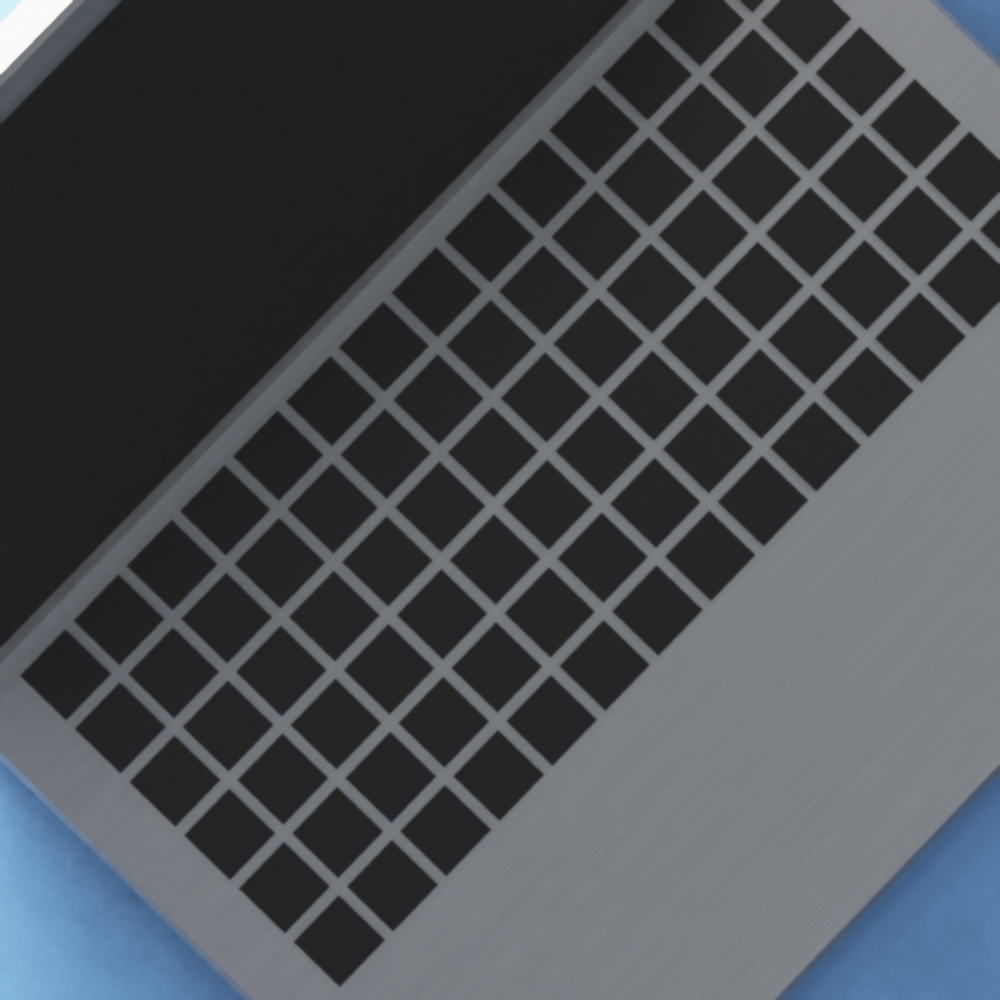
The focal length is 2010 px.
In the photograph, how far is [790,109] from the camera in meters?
0.504

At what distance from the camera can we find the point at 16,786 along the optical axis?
1.681 feet

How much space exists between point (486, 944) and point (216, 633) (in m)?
0.102

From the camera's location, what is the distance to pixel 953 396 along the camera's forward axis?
50.3 cm

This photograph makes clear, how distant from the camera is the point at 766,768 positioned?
501 millimetres

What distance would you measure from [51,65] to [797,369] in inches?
9.05

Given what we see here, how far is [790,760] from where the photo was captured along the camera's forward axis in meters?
0.501

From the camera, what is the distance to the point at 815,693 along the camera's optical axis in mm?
501

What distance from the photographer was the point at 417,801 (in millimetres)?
500

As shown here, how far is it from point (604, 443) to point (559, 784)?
8.6 cm

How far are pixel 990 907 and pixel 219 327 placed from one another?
0.798 feet

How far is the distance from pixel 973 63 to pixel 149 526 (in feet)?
0.779

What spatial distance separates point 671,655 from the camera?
1.645 feet

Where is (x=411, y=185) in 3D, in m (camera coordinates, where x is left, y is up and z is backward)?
(0.021, 0.075, -0.478)

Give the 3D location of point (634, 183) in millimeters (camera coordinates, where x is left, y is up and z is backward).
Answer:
(-34, 79, -504)

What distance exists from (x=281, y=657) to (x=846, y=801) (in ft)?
0.477

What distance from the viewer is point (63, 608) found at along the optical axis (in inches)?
19.75

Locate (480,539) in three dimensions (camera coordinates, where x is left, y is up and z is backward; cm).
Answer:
(0.5, -1.0, -50.1)
